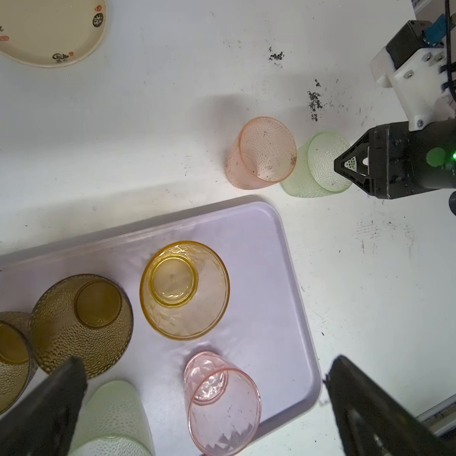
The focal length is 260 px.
**Estimate the sideways and vertical offset of the cream plate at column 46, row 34 from the gripper's line of sight. [cm]**
19.4 left and 14.0 up

**Need the left-right offset of the tray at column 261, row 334 wrt the fingertips. [cm]**
7.6 right

**Ignoring left-right and up-down, how far ahead of the fingers along the gripper's pointing direction is the cream plate? [cm] Leave out the unit.**
31.4

**Give the along-axis distance from the fingertip plane to the tray. [cm] Leave out the unit.**
18.1

